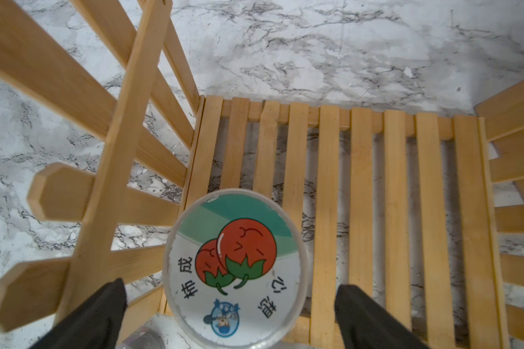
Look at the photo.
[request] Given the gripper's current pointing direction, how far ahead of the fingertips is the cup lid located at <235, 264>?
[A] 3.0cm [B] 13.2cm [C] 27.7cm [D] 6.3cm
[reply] A
